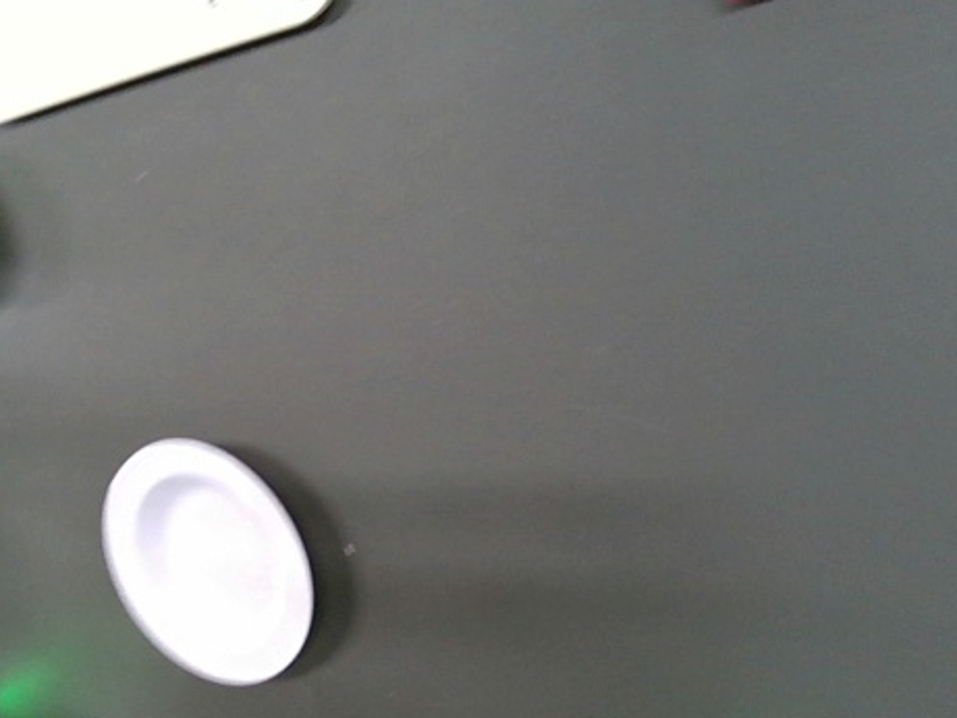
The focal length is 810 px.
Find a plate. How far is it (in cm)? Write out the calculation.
Position in the image: (202, 544)
Opposite edges: (149, 445), (266, 679)
Size in pixels = √((266 - 149)² + (679 - 445)²) = 262 px
Physical size ≈ 22.0 cm
Depth = focal length · physical size / size in pixels = 810 · 22.0 / 262 = 68.0 cm
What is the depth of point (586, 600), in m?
0.554
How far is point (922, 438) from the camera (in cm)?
42.9
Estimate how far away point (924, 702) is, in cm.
46.8
